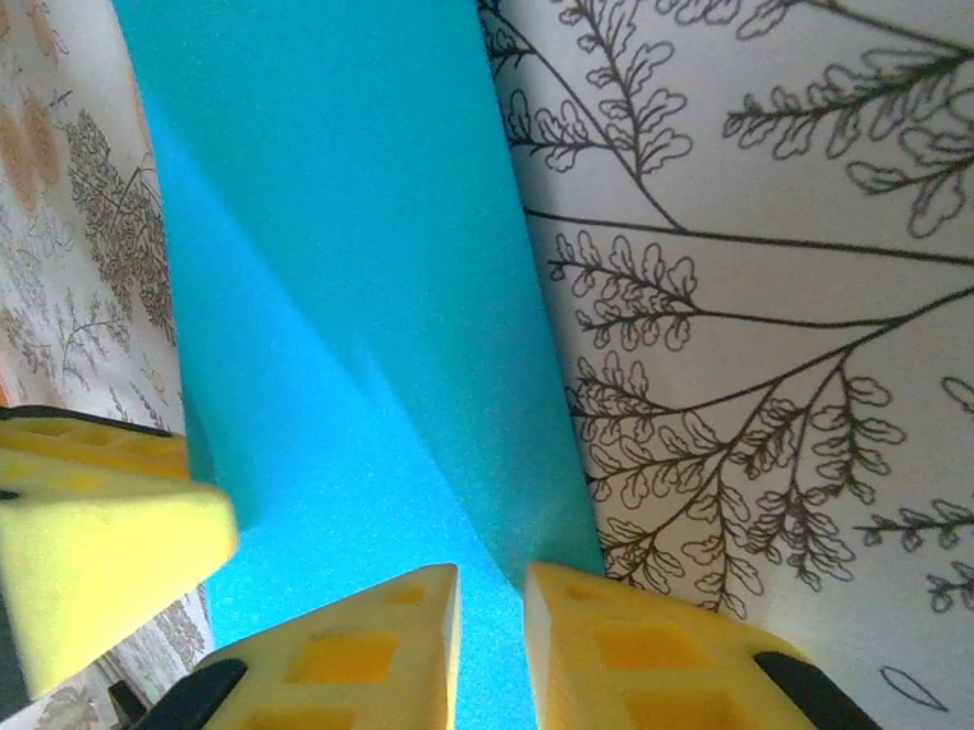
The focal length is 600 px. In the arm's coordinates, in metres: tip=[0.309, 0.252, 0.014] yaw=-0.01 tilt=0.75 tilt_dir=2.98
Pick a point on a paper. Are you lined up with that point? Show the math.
Paper: at (335, 274)
Going straight down, the gripper lands at: (505, 585)
Error right in the picture ≈ -0.033 m
Error up in the picture ≈ 0.046 m
Picture right, in the arm's axes = (cos(yaw), sin(yaw)) = (cos(-0.01), sin(-0.01)) = (1.000, -0.010)
Picture up, in the arm's axes = (-sin(yaw), cos(yaw)) = (0.010, 1.000)
Move = error right × picture right + error up × picture up = -0.033 × (1.000, -0.010) + 0.046 × (0.010, 1.000) = (-0.033, 0.046) m
Target = tip + move = (0.309, 0.252) + (-0.033, 0.046) = (0.276, 0.298) m
Distance to move = √((-0.033)² + 0.046²) = 0.057 m
Lined up (within 0.02 m)? 0.057 ≥ 0.02, so no
